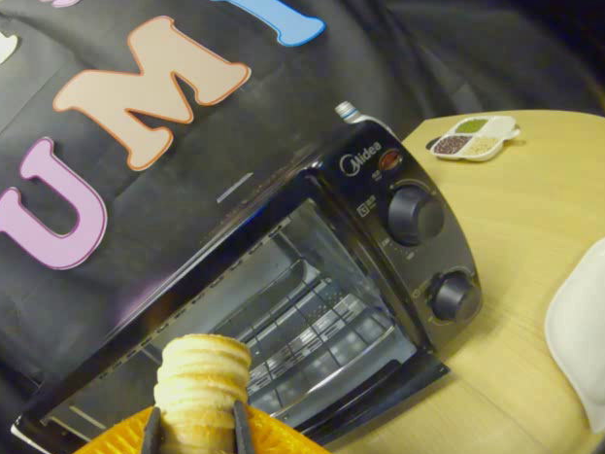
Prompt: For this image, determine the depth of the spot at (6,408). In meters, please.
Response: The camera is 0.419 meters from the spot at (6,408).

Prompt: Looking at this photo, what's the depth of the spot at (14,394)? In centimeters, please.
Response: 47.3 centimeters or so.

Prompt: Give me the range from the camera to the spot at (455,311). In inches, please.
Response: 7.8 inches.

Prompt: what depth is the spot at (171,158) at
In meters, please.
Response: Approximately 0.622 meters.

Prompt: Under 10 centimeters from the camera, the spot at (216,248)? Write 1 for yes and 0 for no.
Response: 0

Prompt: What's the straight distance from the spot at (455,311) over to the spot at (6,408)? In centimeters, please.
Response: They're about 100.7 centimeters apart.

